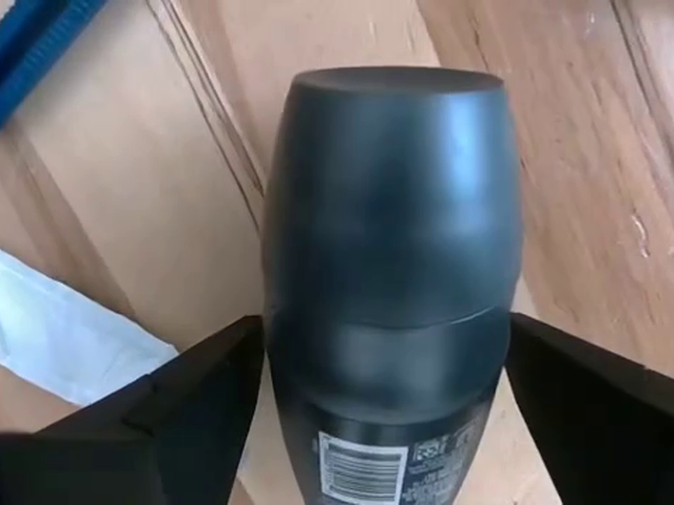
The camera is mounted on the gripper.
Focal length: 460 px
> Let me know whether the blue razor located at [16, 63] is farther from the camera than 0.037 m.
Yes
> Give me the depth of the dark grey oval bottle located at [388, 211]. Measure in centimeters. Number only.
6.4
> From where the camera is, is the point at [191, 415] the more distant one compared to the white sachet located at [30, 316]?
No
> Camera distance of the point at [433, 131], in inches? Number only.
2.4
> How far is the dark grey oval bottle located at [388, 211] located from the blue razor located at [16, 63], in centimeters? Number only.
8.1
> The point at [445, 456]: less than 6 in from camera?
Yes
